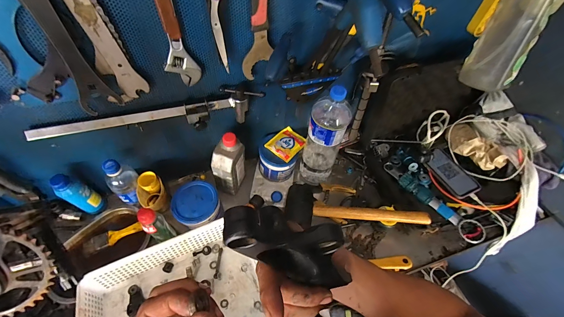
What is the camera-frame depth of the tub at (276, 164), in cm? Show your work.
Edges: (278, 132), (278, 182)
Physical size parallel to the image plane ≈ 13.9 cm
Size in pixels = 182 - 132 = 50 px
Focal length ≈ 260 px
Distance from the camera = focal length * physical size / size in pixels = 260 * 13.9 / 50 = 72.3 cm
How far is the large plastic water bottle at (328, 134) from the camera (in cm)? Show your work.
Edges: (343, 86), (305, 183)
Physical size parallel to the image plane ≈ 25.7 cm
Size in pixels = sqrt((343 - 305)^2 + (183 - 86)^2) = 104 px
Distance from the camera = focal length * physical size / size in pixels = 260 * 25.7 / 104 = 64.2 cm
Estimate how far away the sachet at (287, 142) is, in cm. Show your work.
Edges: (275, 155), (297, 133)
Physical size parallel to the image plane ≈ 8.3 cm
Size in pixels = sqrt((297 - 275)^2 + (155 - 133)^2) = 31 px
Distance from the camera = focal length * physical size / size in pixels = 260 * 8.3 / 31 = 69.6 cm
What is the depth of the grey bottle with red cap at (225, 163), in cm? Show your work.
Edges: (228, 131), (228, 193)
Physical size parallel to the image plane ≈ 15.3 cm
Size in pixels = 193 - 131 = 62 px
Distance from the camera = focal length * physical size / size in pixels = 260 * 15.3 / 62 = 64.2 cm
